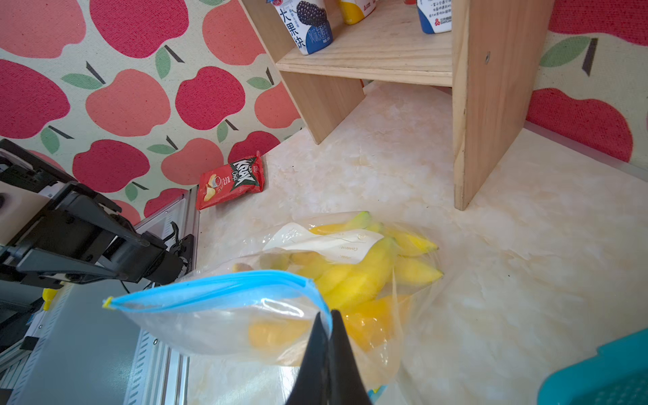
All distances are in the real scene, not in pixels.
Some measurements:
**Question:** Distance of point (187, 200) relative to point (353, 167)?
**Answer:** 56.2 cm

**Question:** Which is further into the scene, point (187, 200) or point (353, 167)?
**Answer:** point (187, 200)

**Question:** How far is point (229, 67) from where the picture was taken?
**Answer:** 61.2 cm

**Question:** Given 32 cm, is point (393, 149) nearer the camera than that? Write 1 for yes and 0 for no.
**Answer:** 0

